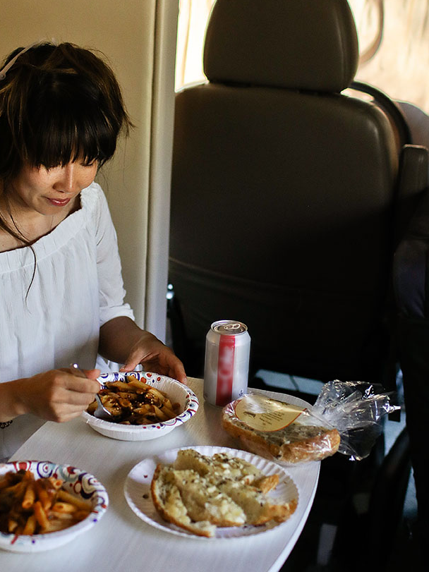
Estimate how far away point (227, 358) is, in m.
1.585
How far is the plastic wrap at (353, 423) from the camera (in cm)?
155.6
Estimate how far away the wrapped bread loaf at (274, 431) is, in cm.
146.9
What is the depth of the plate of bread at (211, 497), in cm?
128.1
